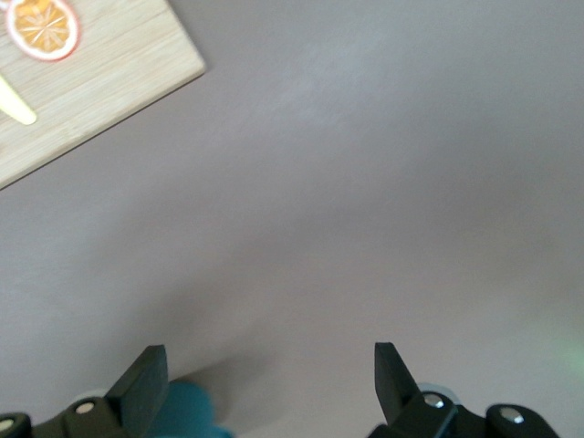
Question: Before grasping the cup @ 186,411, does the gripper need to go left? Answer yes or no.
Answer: yes

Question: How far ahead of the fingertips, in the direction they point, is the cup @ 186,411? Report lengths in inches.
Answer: Along the gripper's pointing direction, the cup @ 186,411 lies ahead of the fingertips by 6.7 in.

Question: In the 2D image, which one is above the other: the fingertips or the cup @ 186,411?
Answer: In the 2D image, the fingertips are above the cup @ 186,411.

